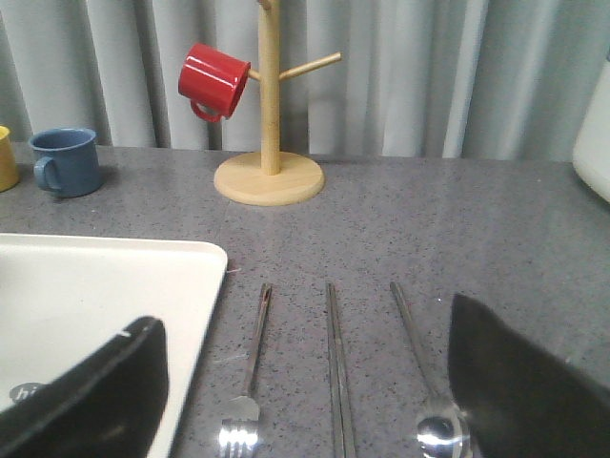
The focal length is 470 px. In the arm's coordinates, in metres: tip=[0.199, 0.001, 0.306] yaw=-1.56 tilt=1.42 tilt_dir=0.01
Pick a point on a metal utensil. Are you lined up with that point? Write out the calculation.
Metal utensil: at (443, 433)
Going straight down, the gripper lands: below the picture
Error right in the picture ≈ 0.084 m
Error up in the picture ≈ 0.120 m
Picture right, in the arm's axes = (cos(yaw), sin(yaw)) = (cos(-1.56), sin(-1.56)) = (0.011, -1.000)
Picture up, in the arm's axes = (-sin(yaw), cos(yaw)) = (1.000, 0.011)
Move = error right × picture right + error up × picture up = 0.084 × (0.011, -1.000) + 0.120 × (1.000, 0.011) = (0.121, -0.083) m
Target = tip + move = (0.199, 0.001) + (0.121, -0.083) = (0.320, -0.082) m
Length of the move = √(0.121² + (-0.083)²) = 0.147 m
Lined up (within 0.02 m)? 0.147 ≥ 0.02, so no
